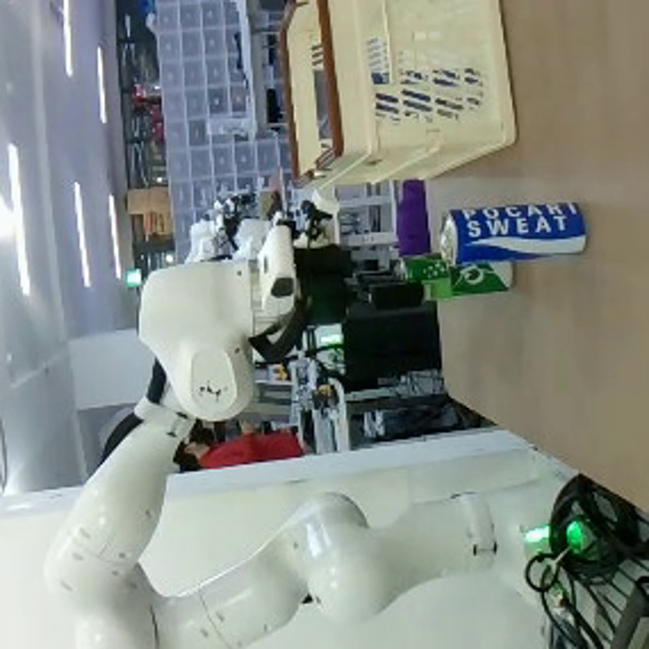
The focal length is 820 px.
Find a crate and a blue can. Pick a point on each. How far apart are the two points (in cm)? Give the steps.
Crate: pixel (395, 55), depth ≈ 82.6 cm
Blue can: pixel (524, 231), depth ≈ 72.6 cm
Difference across the image ≈ 24.6 cm
Depth difference = 82.6 - 72.6 = 10.0 cm
Total distance = √(difference across the image² + depth difference²) = √(24.6² + 10.0²) = 26.6 cm
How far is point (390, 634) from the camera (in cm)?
220.3
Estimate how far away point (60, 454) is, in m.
4.87
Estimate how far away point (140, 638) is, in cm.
101.1
